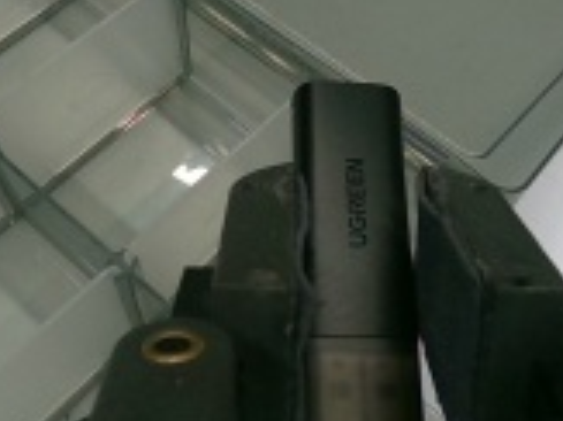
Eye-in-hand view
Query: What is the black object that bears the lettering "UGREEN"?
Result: It is a UGREEN-branded electronic accessory that resembles a USB adapter.
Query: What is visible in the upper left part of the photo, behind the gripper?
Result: A clear, divided container
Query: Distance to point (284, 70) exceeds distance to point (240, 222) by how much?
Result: 10.1 centimeters
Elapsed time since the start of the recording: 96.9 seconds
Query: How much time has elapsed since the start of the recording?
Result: The elapsed time is 96.9 seconds.
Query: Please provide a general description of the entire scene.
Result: A dark gripper holds a black electronic accessory upright between its two jaws. Behind it is a clear, pale container divided into compartments by thin walls. The lighting is dim, and a small bright reflection is visible in the container.
